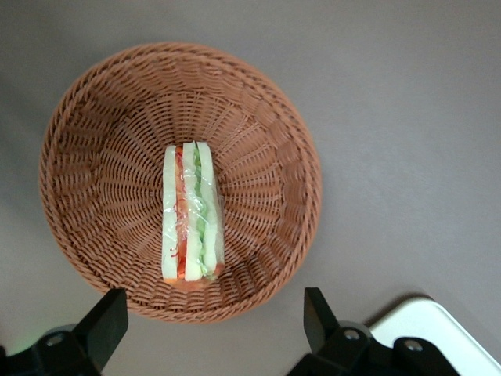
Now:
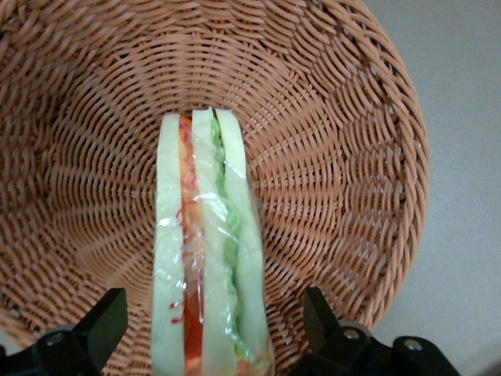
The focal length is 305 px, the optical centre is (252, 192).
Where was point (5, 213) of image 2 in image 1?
[77, 208]
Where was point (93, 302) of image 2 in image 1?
[130, 261]
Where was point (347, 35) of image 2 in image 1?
[266, 101]
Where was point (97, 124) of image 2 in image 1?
[127, 151]
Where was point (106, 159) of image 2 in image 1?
[133, 173]
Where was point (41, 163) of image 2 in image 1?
[94, 176]
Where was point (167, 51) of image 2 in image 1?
[166, 106]
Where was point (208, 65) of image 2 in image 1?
[192, 114]
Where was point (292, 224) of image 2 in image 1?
[249, 209]
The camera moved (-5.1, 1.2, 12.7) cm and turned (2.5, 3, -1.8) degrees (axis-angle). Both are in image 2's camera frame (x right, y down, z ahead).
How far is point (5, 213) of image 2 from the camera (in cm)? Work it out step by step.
Same point in image 1: (77, 208)
Lens distortion: small
Corrected for the turn = (77, 208) rotated by (-2.5, -3, 1.8) degrees = (54, 216)
Shift in x = 54 − 5 = 49 px
Pixels from centre = 54 − 252 = -198 px
Depth = (focal length × move right − pixels from centre × move ahead) ÷ shift = (305 × (-5.1) − (-198) × 12.7) ÷ 49 = (-1555.5 − (-2514.6)) ÷ 49 = 959.1 ÷ 49 = 19.6 cm
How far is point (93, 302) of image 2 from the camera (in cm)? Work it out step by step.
Same point in image 1: (130, 261)
Lens distortion: small
Corrected for the turn = (130, 261) rotated by (-2.5, -3, 1.8) degrees = (107, 273)
Shift in y = 273 − 302 = -29 px
Pixels from centre = 273 − 192 = 81 px
Depth = (focal length × move down − pixels from centre × move ahead) ÷ shift = (305 × 1.2 − 81 × 12.7) ÷ (-29) = (366 − 1028.7) ÷ (-29) = -662.7 ÷ (-29) = 22.9 cm
